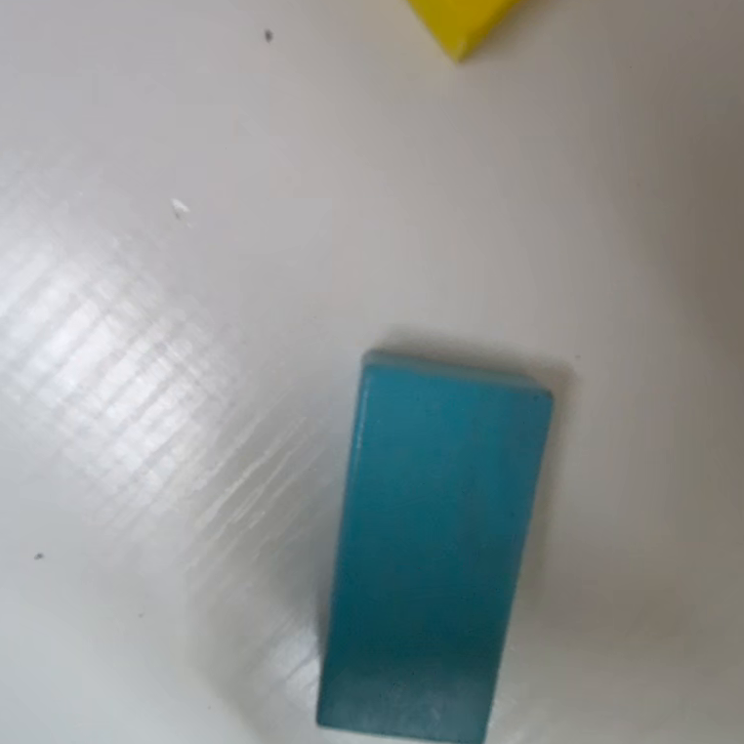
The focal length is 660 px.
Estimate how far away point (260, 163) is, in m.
0.103
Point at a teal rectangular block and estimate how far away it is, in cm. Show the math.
Position in the image: (452, 426)
Opposite edges: (404, 736), (460, 366)
Span in the image = √((460 - 404)² + (736 - 366)²) = 374 px
Physical span ≈ 6.3 cm
Depth = focal length · physical span / span in the image = 660 · 6.3 / 374 = 11.1 cm
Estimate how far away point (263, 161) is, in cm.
10.3
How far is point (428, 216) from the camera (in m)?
0.106
